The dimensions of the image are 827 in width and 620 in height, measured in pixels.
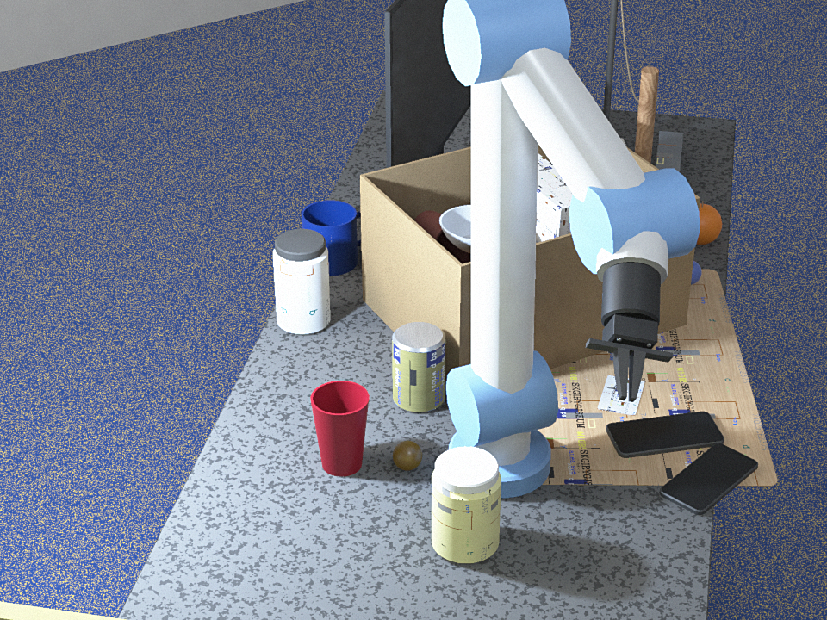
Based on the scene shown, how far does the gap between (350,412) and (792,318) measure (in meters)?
1.80

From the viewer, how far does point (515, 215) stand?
1859 mm

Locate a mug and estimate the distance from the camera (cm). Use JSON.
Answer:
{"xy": [335, 232], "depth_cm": 247.1}

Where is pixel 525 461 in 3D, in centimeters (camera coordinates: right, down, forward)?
(14.7, 19.8, 205.5)

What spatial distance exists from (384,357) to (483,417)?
1.227 ft

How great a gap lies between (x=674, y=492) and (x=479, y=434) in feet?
0.90

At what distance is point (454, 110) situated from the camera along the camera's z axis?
107.64 inches

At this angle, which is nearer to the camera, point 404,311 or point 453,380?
point 453,380

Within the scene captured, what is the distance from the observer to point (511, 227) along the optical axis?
1867mm

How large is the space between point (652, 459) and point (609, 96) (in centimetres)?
90.7

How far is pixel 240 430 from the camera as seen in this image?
2169mm

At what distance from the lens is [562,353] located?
2289 mm

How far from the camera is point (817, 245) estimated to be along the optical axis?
3821mm

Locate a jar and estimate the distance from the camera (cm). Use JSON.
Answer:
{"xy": [301, 282], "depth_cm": 231.2}

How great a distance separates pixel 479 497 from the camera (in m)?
1.88

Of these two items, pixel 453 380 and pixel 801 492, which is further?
pixel 801 492

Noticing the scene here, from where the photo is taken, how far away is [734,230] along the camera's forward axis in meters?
3.88

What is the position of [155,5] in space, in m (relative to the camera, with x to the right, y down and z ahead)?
(-0.800, -0.944, 4.869)

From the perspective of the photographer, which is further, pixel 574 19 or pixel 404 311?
pixel 574 19
